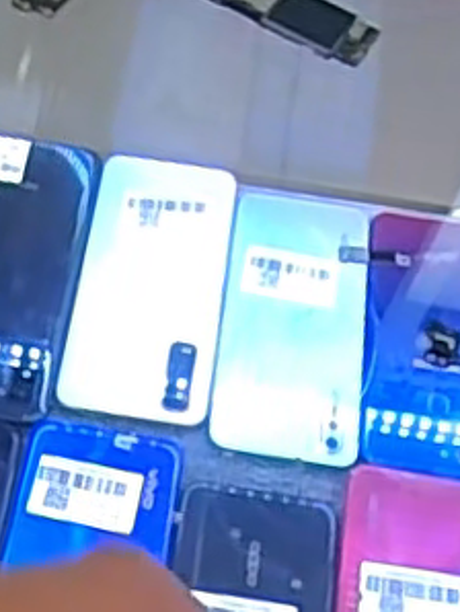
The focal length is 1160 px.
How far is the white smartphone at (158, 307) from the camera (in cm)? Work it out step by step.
Edges: (170, 162), (127, 418)
Real span across the view ≈ 13.8 cm
Span in the image = √((170 − 127)² + (418 − 162)²) = 260 px
Distance = focal length × real span / span in the image = 1160 × 13.8 / 260 = 61.6 cm
